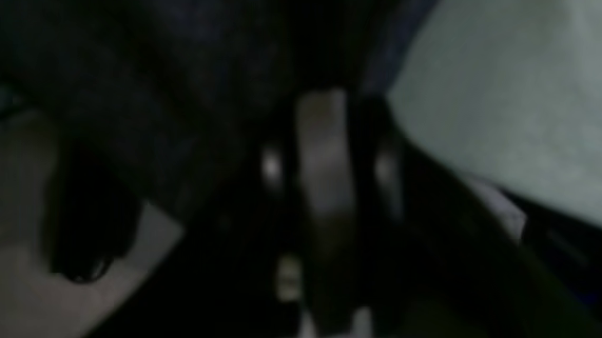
What's the camera depth reading for the spot at pixel column 554, row 113? A rough figure will do. Spell it out.
Six inches.

Compute the norm of the vector from the spot at pixel column 463, row 68 to the spot at pixel column 500, row 158. A rough figure will do. Spell it out.
One inch.

what is distance of the spot at pixel column 500, row 158 to the camera
A rough figure will do. Spell it out.
Seven inches.

How far do you reckon the spot at pixel column 99, row 300 is from the spot at pixel column 554, row 113? A rough figure will do. Spell it out.
Thirty-seven inches.

